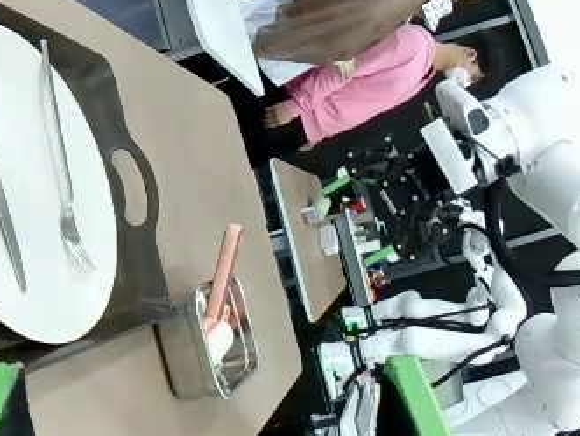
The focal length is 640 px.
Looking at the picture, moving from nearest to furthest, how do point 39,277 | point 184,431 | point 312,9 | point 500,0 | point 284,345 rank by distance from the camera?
point 39,277 → point 184,431 → point 284,345 → point 312,9 → point 500,0

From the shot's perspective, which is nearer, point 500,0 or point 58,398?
point 58,398

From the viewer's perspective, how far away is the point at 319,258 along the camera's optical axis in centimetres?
263.7

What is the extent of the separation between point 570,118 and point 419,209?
219 mm

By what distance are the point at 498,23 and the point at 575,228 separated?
14.749ft

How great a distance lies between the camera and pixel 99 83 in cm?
63.8

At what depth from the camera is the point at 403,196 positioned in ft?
2.420

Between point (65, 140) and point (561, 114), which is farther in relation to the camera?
point (561, 114)

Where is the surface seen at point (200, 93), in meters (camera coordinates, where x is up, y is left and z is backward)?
(0.218, 0.154, -1.093)

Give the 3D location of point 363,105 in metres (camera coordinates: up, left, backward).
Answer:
(0.406, -0.274, -2.299)

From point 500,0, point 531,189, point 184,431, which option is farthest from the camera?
point 500,0

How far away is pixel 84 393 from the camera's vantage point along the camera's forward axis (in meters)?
0.492

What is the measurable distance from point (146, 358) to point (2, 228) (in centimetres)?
24.9

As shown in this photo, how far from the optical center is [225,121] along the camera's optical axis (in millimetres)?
1207

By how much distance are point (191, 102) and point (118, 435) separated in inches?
24.85

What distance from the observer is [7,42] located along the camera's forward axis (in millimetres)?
465

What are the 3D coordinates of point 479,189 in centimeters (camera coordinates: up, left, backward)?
(3.0, -21.5, -70.2)

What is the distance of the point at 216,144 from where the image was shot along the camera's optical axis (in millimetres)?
1105

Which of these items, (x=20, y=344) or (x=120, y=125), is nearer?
(x=20, y=344)

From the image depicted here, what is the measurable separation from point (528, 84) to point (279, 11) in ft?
5.241

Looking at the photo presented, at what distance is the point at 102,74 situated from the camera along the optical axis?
0.639 meters

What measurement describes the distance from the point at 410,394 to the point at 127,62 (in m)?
0.726

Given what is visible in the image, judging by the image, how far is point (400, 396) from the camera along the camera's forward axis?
13.6 centimetres
